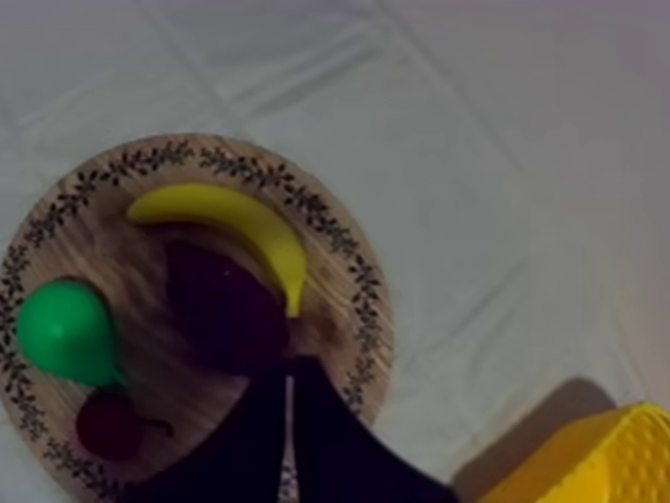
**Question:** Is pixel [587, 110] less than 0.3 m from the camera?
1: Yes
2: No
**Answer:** 2: No

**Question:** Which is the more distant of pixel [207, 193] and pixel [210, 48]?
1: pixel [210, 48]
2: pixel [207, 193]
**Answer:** 1: pixel [210, 48]

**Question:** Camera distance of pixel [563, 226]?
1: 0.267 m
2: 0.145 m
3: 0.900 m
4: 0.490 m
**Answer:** 4: 0.490 m

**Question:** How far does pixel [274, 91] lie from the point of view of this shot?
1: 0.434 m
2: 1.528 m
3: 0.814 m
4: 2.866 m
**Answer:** 1: 0.434 m

